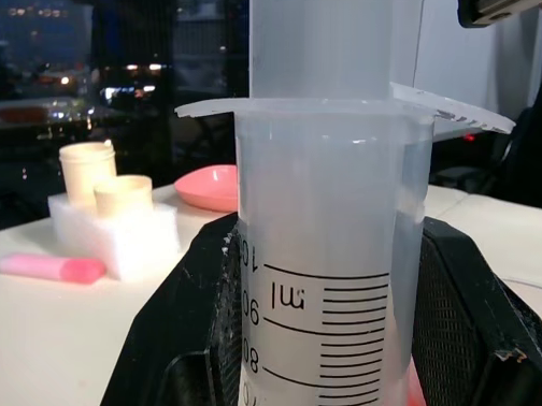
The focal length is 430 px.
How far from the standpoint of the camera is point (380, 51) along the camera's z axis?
70mm

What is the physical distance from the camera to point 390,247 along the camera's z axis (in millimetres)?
73

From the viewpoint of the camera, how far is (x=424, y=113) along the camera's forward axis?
7.2 cm

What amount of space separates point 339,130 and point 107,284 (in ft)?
1.36

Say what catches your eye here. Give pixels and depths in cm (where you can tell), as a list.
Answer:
- pink dish [210, 186]
- syringe [328, 287]: 7.3 cm

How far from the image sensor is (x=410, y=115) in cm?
7.1

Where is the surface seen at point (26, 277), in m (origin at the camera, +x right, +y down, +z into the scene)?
(-0.256, 0.078, 0.447)

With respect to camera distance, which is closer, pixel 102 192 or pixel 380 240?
pixel 380 240

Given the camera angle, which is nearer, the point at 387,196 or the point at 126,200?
the point at 387,196

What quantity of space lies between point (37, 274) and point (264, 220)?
44.7 cm

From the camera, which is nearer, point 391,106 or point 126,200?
point 391,106

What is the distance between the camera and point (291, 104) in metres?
0.07

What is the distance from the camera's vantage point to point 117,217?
44.3 centimetres

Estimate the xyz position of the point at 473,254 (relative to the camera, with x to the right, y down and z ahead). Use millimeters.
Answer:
(36, 9, 73)

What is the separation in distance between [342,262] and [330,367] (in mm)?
20

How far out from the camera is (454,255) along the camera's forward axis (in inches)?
2.88

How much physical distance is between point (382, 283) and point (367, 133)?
0.03 meters

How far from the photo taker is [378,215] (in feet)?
0.23
